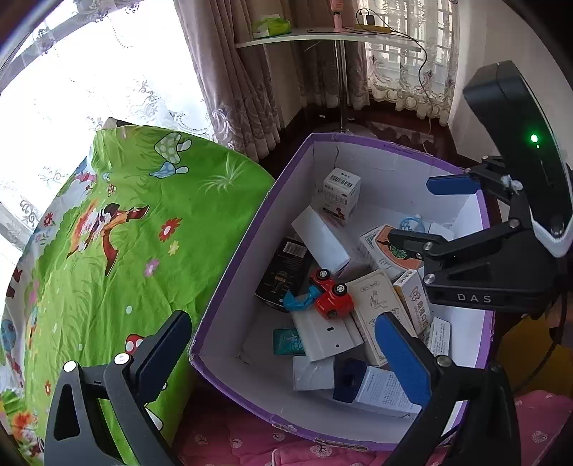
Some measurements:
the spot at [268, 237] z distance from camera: 24.5 cm
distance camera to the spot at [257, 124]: 91.5 cm
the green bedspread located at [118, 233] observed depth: 26.4 cm
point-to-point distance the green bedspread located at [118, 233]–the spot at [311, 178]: 30.5 cm
